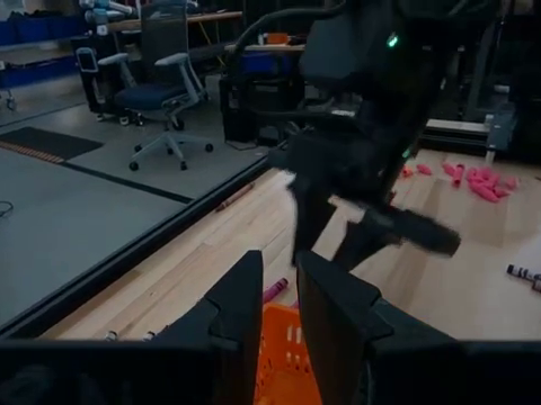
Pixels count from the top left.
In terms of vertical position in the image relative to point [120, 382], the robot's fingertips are further up.
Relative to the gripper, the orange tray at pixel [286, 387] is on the right.
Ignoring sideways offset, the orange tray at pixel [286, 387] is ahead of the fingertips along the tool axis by 0.108 m.
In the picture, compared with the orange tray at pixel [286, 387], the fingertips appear higher.
